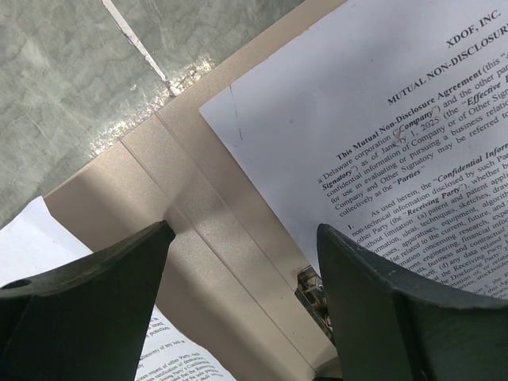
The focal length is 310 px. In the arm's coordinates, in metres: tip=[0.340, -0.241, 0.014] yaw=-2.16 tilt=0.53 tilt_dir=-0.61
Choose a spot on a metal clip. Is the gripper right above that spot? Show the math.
Metal clip: pixel (311, 288)
Spot straight below the gripper: (240, 227)
Error right in the image ≈ 0.037 m
Error up in the image ≈ -0.036 m
Image right, in the arm's axes = (cos(yaw), sin(yaw)) = (cos(-2.16), sin(-2.16)) = (-0.556, -0.831)
Image up, in the arm's axes = (-sin(yaw), cos(yaw)) = (0.831, -0.556)
Move = error right × image right + error up × image up = 0.037 × (-0.556, -0.831) + (-0.036) × (0.831, -0.556) = (-0.050, -0.011) m
Goal = tip + move = (0.340, -0.241) + (-0.050, -0.011) = (0.290, -0.252) m
Length of the move = √((-0.050)² + (-0.011)²) = 0.051 m
Lined up (within 0.02 m)? 0.051 ≥ 0.02, so no
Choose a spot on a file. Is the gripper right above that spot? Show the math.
File: pixel (382, 119)
Spot straight below the gripper: (240, 227)
Error right in the image ≈ 0.060 m
Error up in the image ≈ 0.052 m
Image right, in the arm's axes = (cos(yaw), sin(yaw)) = (cos(-2.16), sin(-2.16)) = (-0.556, -0.831)
Image up, in the arm's axes = (-sin(yaw), cos(yaw)) = (0.831, -0.556)
Move = error right × image right + error up × image up = 0.060 × (-0.556, -0.831) + 0.052 × (0.831, -0.556) = (0.010, -0.079) m
Goal = tip + move = (0.340, -0.241) + (0.010, -0.079) = (0.350, -0.320) m
Length of the move = √(0.010² + (-0.079)²) = 0.080 m
Lined up (within 0.02 m)? 0.080 ≥ 0.02, so no
